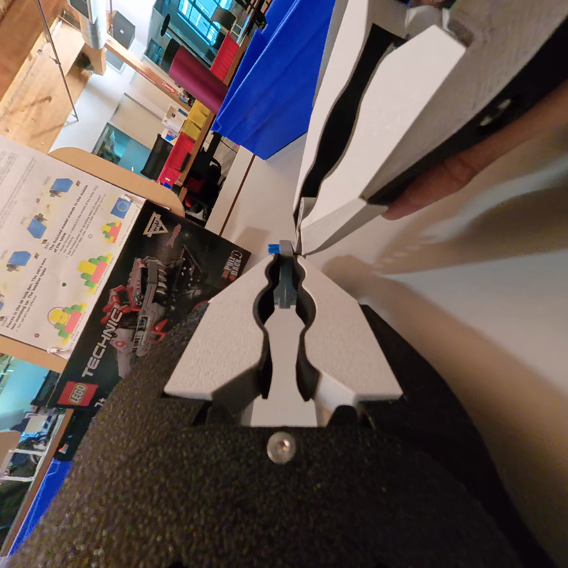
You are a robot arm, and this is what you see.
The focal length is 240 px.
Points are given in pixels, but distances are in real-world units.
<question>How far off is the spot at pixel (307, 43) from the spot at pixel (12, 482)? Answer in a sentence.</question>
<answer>I get 252.1 centimetres.</answer>
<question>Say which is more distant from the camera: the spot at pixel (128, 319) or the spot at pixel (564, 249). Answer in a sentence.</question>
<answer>The spot at pixel (128, 319) is deeper.</answer>
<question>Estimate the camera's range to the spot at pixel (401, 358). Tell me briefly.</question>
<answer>7.4 centimetres or so.</answer>
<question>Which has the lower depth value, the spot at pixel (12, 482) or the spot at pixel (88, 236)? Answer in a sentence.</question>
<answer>I'd say the spot at pixel (88, 236).</answer>
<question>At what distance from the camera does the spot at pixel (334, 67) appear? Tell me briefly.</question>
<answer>Somewhere near 9.5 centimetres.</answer>
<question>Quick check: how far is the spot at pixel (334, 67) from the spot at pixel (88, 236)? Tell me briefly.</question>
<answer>Straight line: 44.7 centimetres.</answer>
